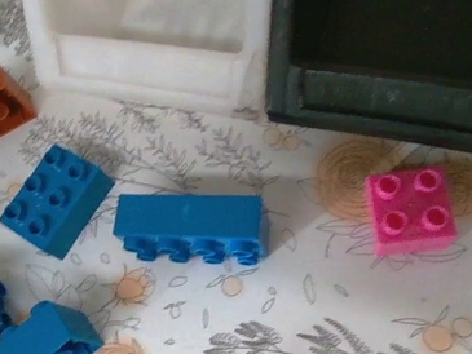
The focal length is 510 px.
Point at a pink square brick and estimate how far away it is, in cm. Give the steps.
Position in the image: (414, 218)
Edge pixels: (404, 171), (417, 251)
Apparent size = √((417 - 404)² + (251 - 171)²) = 81 px
Actual size ≈ 3.4 cm
Depth = focal length · actual size / apparent size = 510 · 3.4 / 81 = 21.4 cm
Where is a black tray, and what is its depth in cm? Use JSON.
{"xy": [445, 16], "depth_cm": 25.8}
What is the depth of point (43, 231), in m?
0.23
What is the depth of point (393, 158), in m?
0.24
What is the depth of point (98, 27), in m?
0.28
